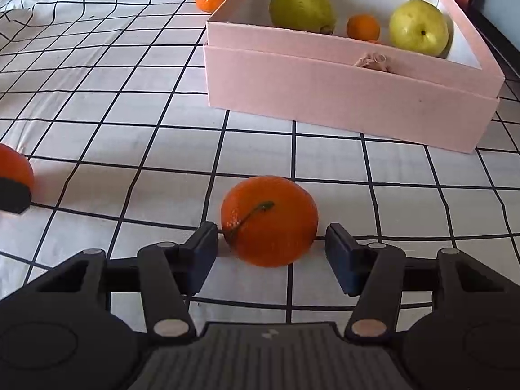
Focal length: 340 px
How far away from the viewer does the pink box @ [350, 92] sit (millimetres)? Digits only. 207
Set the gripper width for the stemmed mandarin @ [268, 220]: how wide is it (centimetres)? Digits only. 4.0
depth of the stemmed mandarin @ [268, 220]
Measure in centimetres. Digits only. 12.6
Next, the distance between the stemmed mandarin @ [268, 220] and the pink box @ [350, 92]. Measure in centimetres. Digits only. 11.5
